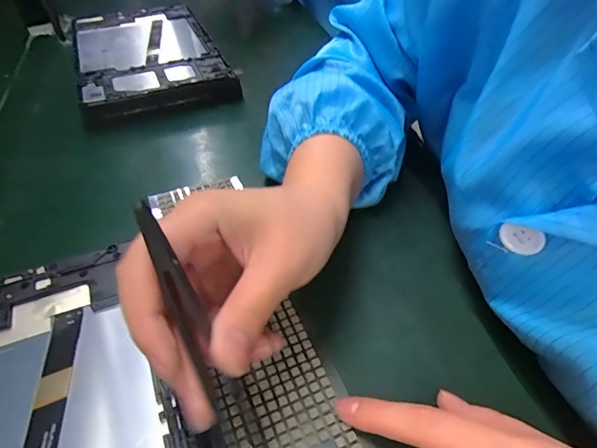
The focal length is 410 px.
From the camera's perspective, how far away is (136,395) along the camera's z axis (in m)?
0.187

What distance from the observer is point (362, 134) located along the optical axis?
0.271 meters

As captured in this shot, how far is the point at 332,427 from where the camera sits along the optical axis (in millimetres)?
196

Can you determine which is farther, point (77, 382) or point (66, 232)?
point (66, 232)

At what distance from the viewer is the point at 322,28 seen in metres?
0.709

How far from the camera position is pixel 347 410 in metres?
0.195

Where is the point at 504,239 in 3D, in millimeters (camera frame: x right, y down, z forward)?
(98, 7, 190)

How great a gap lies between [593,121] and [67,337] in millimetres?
252

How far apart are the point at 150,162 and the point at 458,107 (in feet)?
0.834

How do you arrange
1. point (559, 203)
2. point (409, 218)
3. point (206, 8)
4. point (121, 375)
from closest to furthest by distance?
1. point (559, 203)
2. point (121, 375)
3. point (409, 218)
4. point (206, 8)

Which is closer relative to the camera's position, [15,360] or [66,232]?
[15,360]

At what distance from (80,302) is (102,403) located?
64 millimetres

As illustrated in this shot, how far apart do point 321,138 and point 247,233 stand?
0.362 ft

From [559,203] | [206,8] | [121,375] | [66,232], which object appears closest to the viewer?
[559,203]

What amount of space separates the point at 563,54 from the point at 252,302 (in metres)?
0.157

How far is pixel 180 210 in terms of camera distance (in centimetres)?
17.2

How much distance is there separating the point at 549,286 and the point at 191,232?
0.530ft

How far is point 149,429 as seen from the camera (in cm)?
17.6

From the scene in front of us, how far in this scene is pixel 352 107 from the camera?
0.266m

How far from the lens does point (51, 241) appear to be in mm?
324

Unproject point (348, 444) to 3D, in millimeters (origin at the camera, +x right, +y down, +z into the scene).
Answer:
(23, 104, 190)

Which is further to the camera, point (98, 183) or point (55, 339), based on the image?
point (98, 183)

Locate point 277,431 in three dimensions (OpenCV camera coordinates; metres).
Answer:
(-0.010, 0.100, 0.195)
